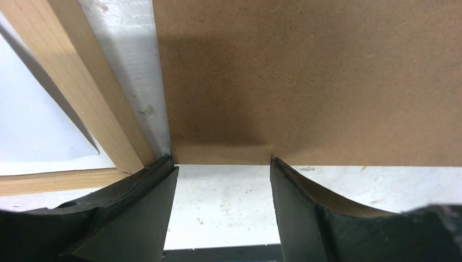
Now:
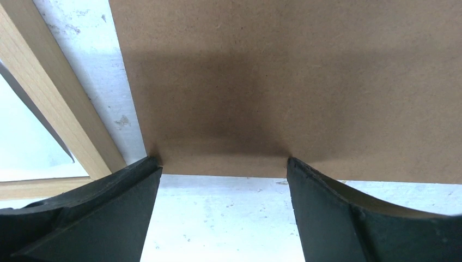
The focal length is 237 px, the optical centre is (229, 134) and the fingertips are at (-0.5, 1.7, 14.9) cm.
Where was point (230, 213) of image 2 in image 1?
[247, 197]
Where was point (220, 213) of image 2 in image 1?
[238, 198]
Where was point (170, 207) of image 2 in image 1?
[188, 194]
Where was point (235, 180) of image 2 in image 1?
[255, 168]
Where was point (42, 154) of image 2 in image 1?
[63, 146]
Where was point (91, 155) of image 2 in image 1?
[122, 147]
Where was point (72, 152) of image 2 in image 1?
[100, 144]
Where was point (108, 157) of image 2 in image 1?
[139, 148]
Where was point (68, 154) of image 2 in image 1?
[93, 145]
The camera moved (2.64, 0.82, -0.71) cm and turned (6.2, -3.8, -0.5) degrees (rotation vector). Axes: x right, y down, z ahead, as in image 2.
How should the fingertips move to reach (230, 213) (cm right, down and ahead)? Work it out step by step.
In image 1: (247, 197)
Lens distortion: small
Corrected for the turn = (247, 197) rotated by (-6.2, 3.8, 0.5) degrees = (263, 226)
Parallax in x = 263 - 230 = 33 px
Pixels from centre = 263 - 229 = 34 px
Depth = (focal length · move right - pixels from centre · move ahead) / parallax = (237 · 2.64 - 34 · (-0.71)) / 33 = (625.68 - (-24.14)) / 33 = 649.82 / 33 = 19.7 cm
Right of the camera = (x - centre x) · depth / focal length = (230 - 229) · 19.7 / 237 = 0.1 cm
Down from the camera = (y - centre y) · depth / focal length = (213 - 134) · 19.7 / 237 = 6.6 cm
From the fingertips = (right, down, depth) - fingertips = (0.1, 6.6, 19.7) - (-0.5, 1.7, 14.9) = (0.6, 4.9, 4.8) cm
If I closed now, would that point be between the fingertips? no
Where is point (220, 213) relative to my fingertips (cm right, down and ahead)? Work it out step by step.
In image 1: (238, 198)
Lens distortion: small
Corrected for the turn = (238, 198) rotated by (-6.2, 3.8, 0.5) degrees = (254, 227)
Parallax in x = 254 - 220 = 34 px
Pixels from centre = 254 - 229 = 25 px
Depth = (focal length · move right - pixels from centre · move ahead) / parallax = (237 · 2.64 - 25 · (-0.71)) / 34 = (625.68 - (-17.75)) / 34 = 643.43 / 34 = 18.9 cm
Right of the camera = (x - centre x) · depth / focal length = (220 - 229) · 18.9 / 237 = -0.7 cm
Down from the camera = (y - centre y) · depth / focal length = (213 - 134) · 18.9 / 237 = 6.3 cm
From the fingertips = (right, down, depth) - fingertips = (-0.7, 6.3, 18.9) - (-0.5, 1.7, 14.9) = (-0.2, 4.6, 4.0) cm
If I closed now, would that point be between the fingertips? no
